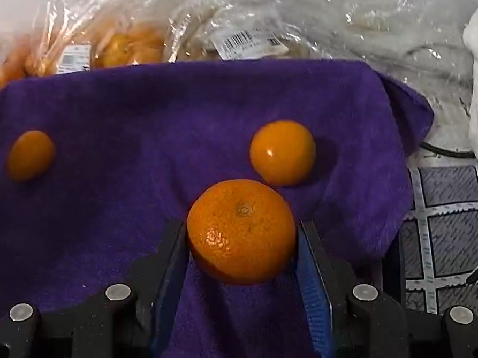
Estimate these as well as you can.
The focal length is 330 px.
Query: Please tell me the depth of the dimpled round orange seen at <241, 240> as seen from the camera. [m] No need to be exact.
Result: Approximately 0.10 meters
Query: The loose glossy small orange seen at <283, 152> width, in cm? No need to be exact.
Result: Approximately 3 centimeters
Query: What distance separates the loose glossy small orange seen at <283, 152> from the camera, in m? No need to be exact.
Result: Approximately 0.16 meters
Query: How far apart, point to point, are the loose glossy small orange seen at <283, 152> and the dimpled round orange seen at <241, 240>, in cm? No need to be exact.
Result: Approximately 7 centimeters
